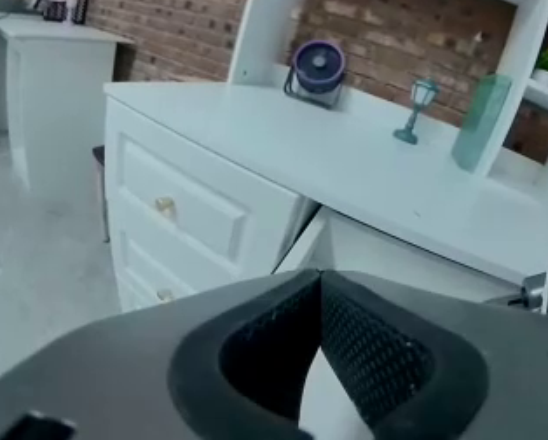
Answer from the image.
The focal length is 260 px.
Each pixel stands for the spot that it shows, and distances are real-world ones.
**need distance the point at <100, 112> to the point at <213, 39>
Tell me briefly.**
Straight line: 72.5 cm.

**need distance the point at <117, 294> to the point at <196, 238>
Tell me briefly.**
Straight line: 79.0 cm.

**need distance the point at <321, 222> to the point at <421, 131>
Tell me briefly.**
Straight line: 58.5 cm.

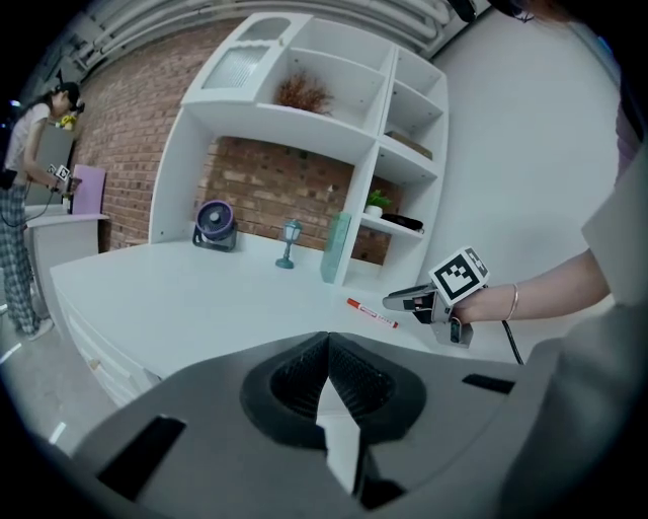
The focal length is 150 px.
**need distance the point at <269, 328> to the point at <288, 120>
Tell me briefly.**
Straight line: 59.2 cm.

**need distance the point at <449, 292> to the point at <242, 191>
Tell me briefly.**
Straight line: 83.1 cm.

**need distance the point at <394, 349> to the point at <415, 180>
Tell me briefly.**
Straight line: 70.1 cm.

